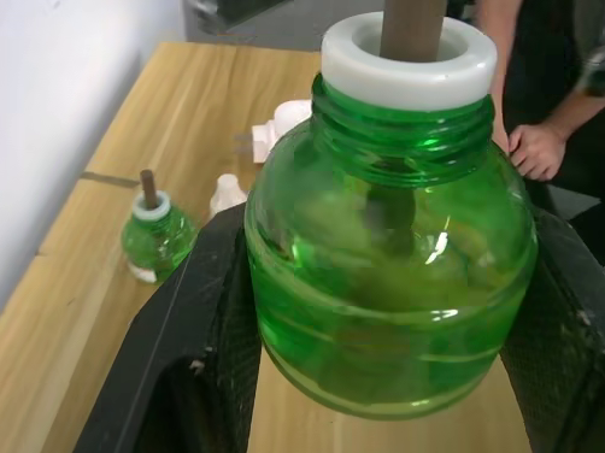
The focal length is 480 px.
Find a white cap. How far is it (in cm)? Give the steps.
Position in the image: (454, 81)
Edges: (322, 55), (493, 70)
Size in pixels = √((493 − 322)² + (70 − 55)²) = 172 px
Actual size ≈ 2.2 cm
Distance = focal length × actual size ÷ size in pixels = 480 × 2.2 ÷ 172 = 6.1 cm
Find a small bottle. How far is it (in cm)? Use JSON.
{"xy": [159, 234], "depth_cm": 27.9}
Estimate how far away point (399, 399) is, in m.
0.070
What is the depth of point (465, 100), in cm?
5.7
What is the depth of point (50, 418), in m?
0.255
